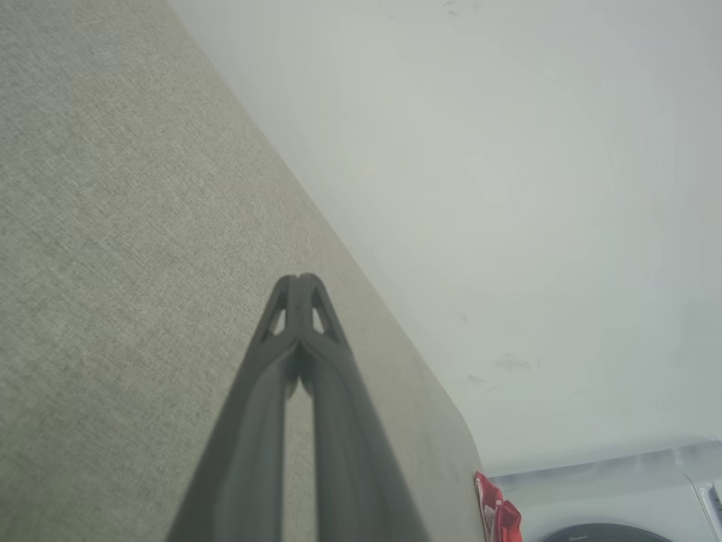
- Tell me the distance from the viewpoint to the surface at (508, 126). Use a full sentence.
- Seen from the camera, the surface at (508, 126) lies at a depth of 58.7 cm.
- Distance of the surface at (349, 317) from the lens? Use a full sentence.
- The surface at (349, 317) is at a depth of 38.4 cm.
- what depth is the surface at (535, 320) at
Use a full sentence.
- Looking through the camera, the surface at (535, 320) is about 82.7 cm away.
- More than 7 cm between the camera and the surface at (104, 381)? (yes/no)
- yes
